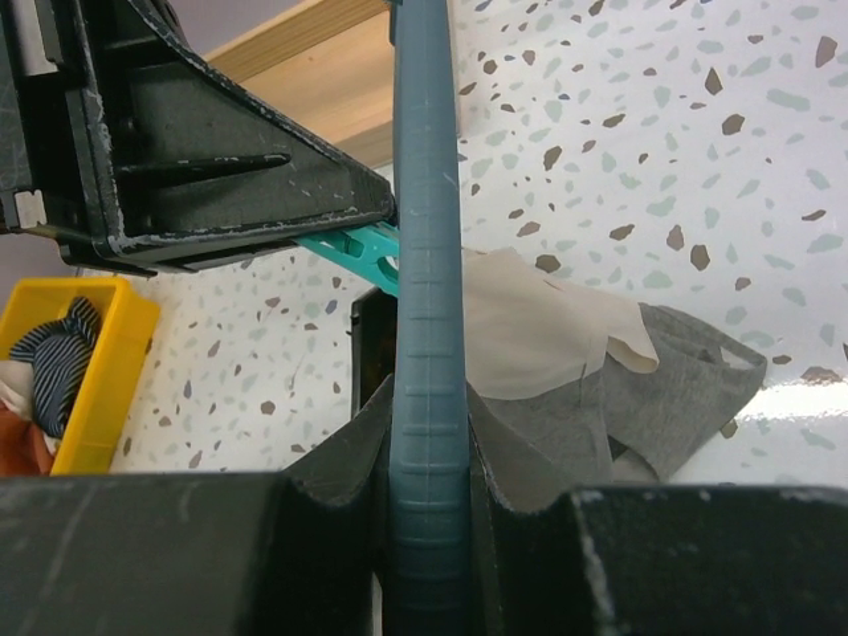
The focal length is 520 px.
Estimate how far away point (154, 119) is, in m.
0.158
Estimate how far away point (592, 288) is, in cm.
40.7
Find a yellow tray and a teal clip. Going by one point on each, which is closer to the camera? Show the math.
Yellow tray: at (40, 301), depth ≈ 70.2 cm
Teal clip: at (366, 251), depth ≈ 17.3 cm
Compare the depths: 17.3 < 70.2
Closer: teal clip
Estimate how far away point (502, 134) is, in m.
0.492
